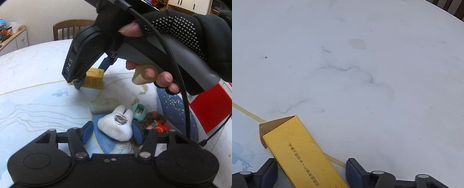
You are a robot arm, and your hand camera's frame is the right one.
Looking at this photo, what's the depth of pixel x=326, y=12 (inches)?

about 10.2 in

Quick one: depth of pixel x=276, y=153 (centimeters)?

about 13.2 cm

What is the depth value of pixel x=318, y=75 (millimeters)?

about 207 mm

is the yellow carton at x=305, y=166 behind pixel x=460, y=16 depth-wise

nope

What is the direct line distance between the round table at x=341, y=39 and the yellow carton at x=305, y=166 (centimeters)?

about 15.6 cm

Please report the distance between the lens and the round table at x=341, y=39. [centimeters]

about 23.7 cm

